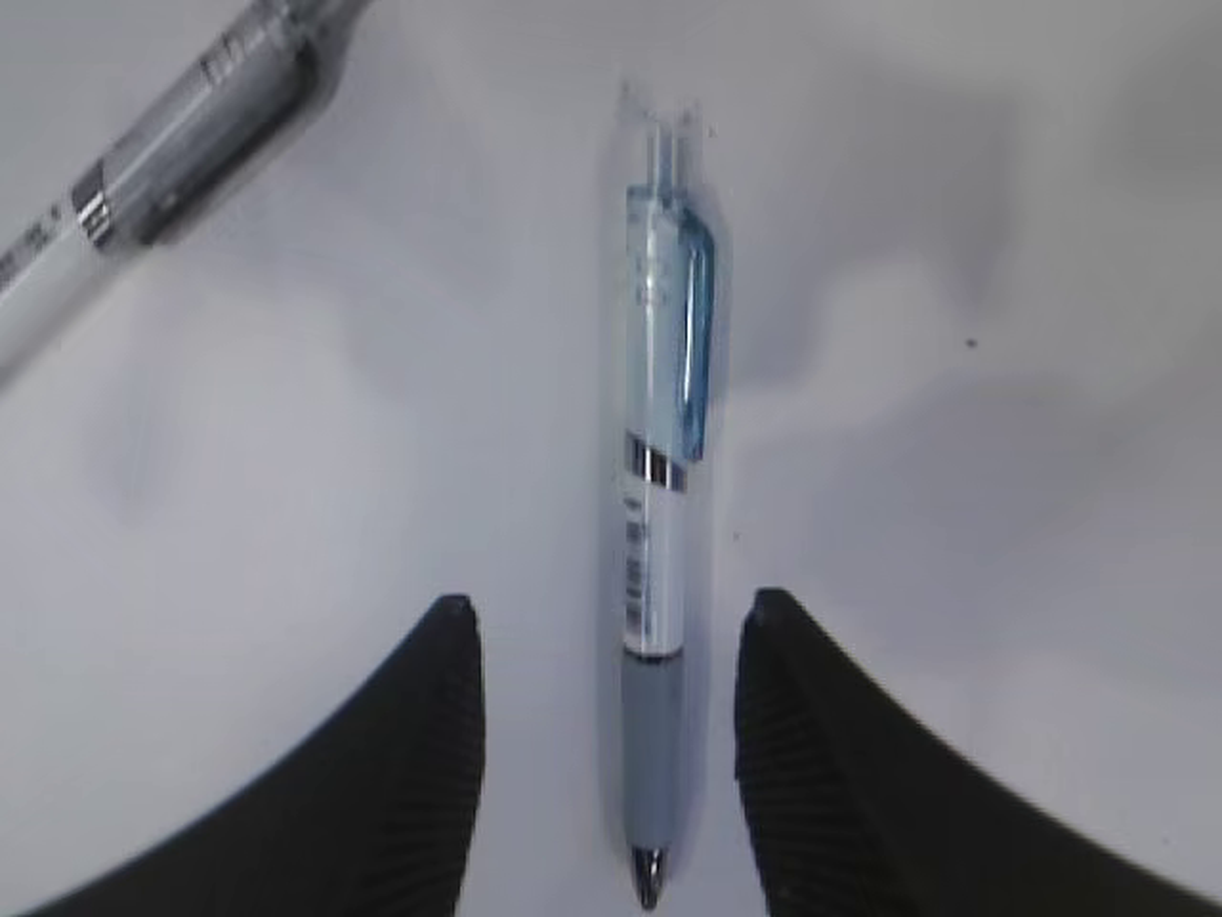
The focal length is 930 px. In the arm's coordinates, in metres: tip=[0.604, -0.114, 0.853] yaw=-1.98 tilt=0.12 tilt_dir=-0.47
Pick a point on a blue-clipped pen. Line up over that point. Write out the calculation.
Blue-clipped pen: pixel (657, 497)
Going straight down, the gripper lands at: (596, 460)
Offset right in the image ≈ 0.011 m
Offset up in the image ≈ -0.005 m
Image right, in the arm's axes = (cos(yaw), sin(yaw)) = (cos(-1.98), sin(-1.98)) = (-0.398, -0.917)
Image up, in the arm's axes = (-sin(yaw), cos(yaw)) = (0.917, -0.398)
Move = offset right × image right + offset up × image up = 0.011 × (-0.398, -0.917) + (-0.005) × (0.917, -0.398) = (-0.009, -0.008) m
Target = tip + move = (0.604, -0.114) + (-0.009, -0.008) = (0.595, -0.122) m
Distance to move = √((-0.009)² + (-0.008)²) = 0.012 m
Lined up to begin with (within 0.02 m)? 0.012 < 0.02, so yes
